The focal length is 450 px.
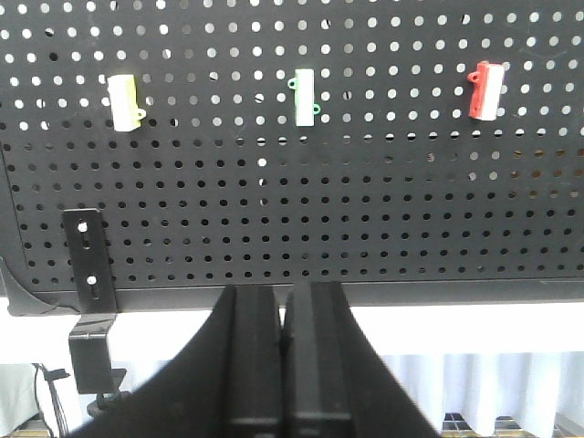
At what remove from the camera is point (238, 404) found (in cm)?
7.3

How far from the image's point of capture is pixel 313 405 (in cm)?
7.1

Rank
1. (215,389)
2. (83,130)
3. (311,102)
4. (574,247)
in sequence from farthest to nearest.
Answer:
(574,247), (83,130), (311,102), (215,389)

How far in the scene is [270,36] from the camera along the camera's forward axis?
0.312m

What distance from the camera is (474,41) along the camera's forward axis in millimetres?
313

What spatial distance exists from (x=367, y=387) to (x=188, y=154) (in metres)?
0.286

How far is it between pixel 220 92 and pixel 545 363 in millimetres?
1295

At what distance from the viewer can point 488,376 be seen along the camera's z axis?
1.253 m

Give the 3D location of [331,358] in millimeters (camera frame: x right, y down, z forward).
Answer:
(9, 29, 83)

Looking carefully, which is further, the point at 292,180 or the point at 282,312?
the point at 282,312

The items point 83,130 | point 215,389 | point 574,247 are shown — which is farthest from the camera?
point 574,247

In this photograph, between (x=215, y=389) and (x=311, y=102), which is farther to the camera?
(x=311, y=102)

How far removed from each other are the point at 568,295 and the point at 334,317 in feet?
1.190

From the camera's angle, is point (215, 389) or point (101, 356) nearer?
point (215, 389)

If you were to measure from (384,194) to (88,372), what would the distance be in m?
0.274

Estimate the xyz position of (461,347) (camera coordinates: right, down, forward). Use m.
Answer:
(0.141, 0.116, 0.355)

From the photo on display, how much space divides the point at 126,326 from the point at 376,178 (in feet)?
0.772

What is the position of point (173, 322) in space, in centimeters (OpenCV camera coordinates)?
(-8.9, 10.2, 37.5)

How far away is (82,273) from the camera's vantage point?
36.8 centimetres

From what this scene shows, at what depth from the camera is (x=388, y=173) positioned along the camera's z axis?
34.2 cm

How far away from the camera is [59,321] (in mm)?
379

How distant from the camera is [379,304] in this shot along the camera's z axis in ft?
1.243

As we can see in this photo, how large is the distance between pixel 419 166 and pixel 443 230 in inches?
2.25
